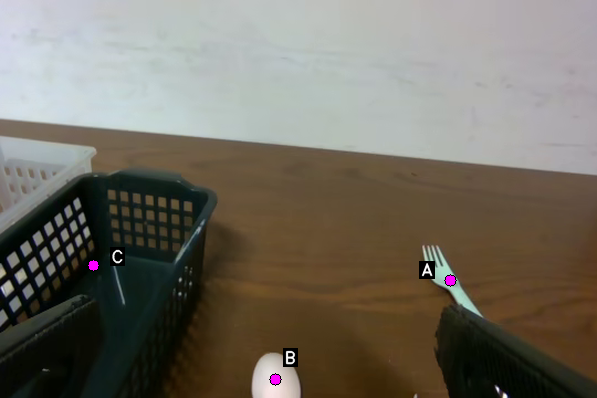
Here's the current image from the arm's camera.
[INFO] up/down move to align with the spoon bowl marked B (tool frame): 0.151 m down
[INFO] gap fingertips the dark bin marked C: 0.294 m
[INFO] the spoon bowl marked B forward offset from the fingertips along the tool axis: 0.104 m
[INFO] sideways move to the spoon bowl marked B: 0.006 m right
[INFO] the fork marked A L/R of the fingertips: Right
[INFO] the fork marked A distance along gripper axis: 0.220 m
